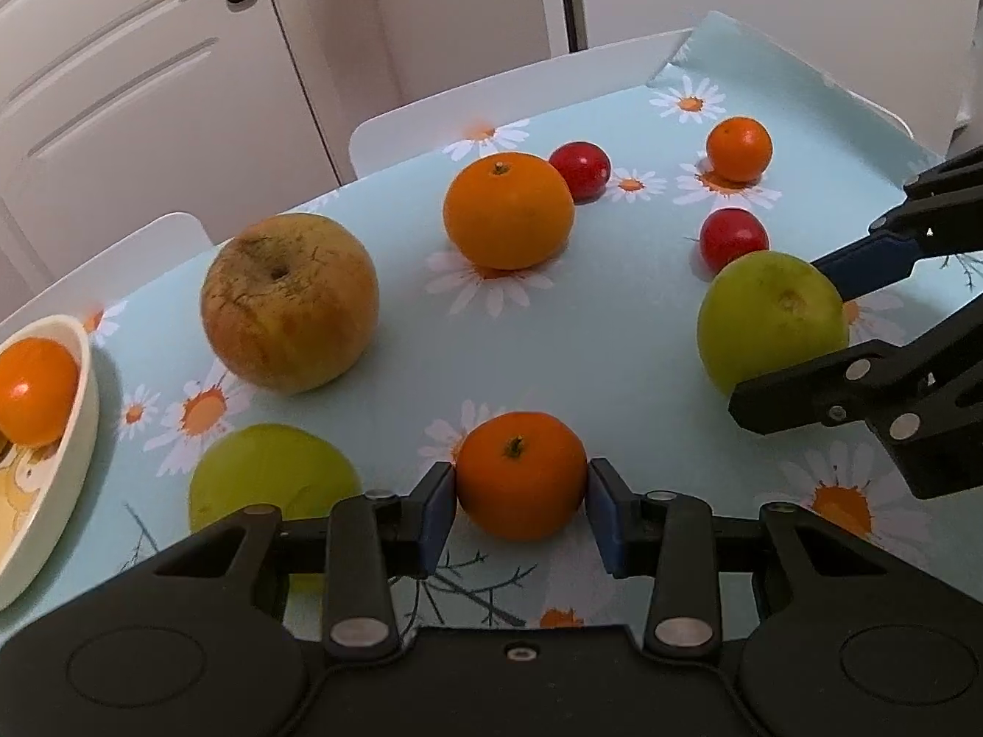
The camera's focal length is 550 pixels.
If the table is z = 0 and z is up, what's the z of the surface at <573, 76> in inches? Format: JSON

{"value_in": 0.9}

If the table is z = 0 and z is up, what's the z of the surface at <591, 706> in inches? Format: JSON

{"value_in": 4.0}

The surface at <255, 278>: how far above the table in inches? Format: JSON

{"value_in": 2.2}

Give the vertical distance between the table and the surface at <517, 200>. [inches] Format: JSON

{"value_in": 1.4}

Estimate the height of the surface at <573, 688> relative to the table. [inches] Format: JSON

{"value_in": 3.9}

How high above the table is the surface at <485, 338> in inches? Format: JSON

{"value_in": 0.0}

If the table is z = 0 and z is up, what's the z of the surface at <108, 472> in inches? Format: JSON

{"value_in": 0.0}

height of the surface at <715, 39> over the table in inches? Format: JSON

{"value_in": 1.6}

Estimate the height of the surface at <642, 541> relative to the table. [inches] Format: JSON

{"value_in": 2.3}

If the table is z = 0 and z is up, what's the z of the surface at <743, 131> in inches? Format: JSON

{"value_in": 1.1}

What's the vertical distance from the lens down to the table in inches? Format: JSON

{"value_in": 6.4}

